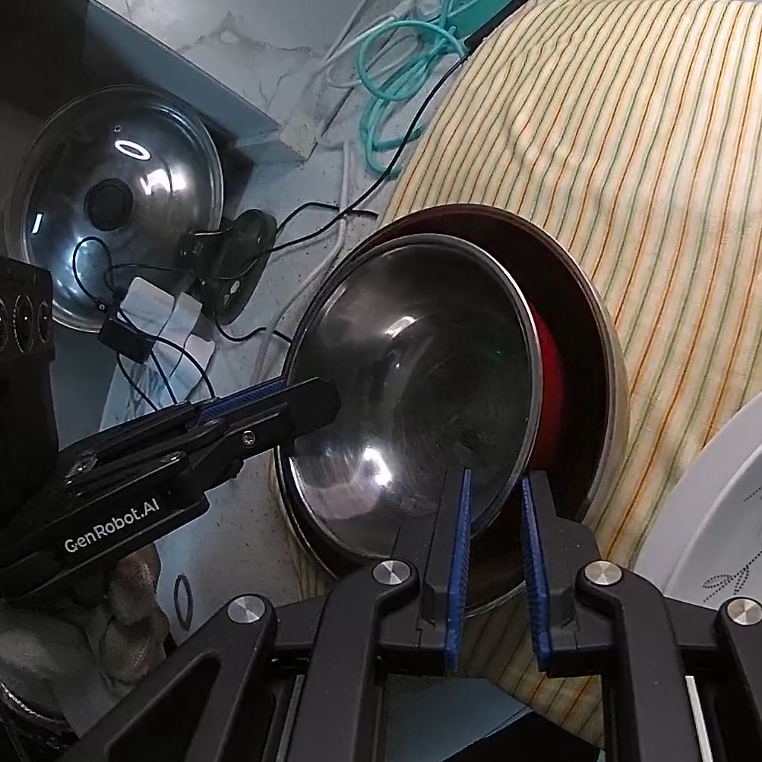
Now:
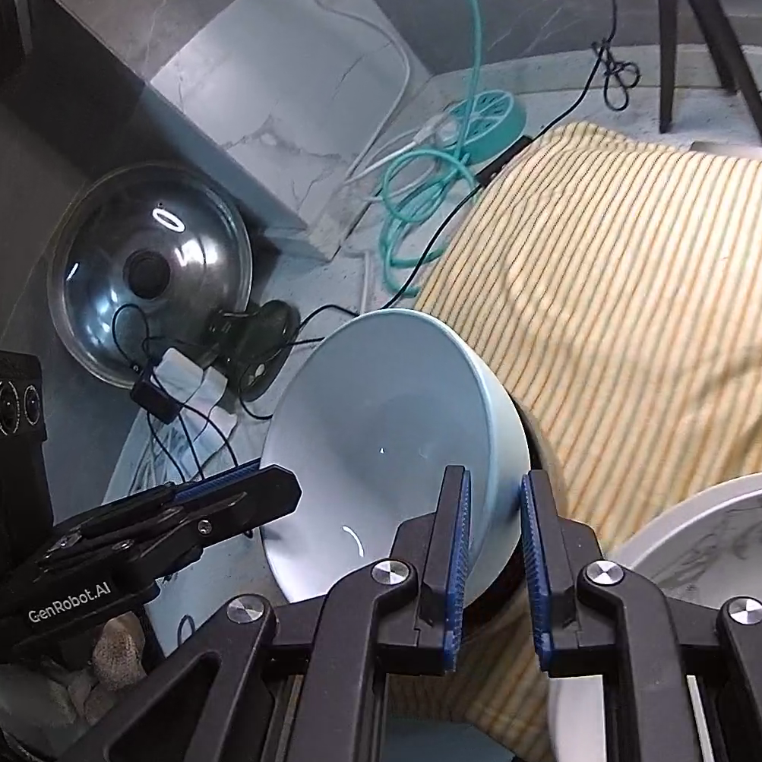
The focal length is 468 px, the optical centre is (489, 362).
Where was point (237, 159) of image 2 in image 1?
[196, 63]
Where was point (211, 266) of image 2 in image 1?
[179, 190]
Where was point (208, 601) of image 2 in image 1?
[200, 556]
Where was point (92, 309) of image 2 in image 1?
[55, 256]
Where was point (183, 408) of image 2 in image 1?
[156, 342]
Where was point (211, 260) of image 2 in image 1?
[179, 183]
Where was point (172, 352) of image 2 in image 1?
[138, 282]
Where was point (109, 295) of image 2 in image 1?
[72, 239]
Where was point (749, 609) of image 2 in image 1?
on the gripper
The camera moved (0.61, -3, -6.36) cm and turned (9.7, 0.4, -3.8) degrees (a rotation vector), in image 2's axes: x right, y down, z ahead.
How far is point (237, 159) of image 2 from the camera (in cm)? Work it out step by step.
In image 1: (196, 63)
Lens distortion: too large to triangulate
Depth by eye ≈ 42.5 cm
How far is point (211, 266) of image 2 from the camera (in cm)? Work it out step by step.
In image 1: (179, 190)
Lens distortion: too large to triangulate
Depth by eye ≈ 54.6 cm
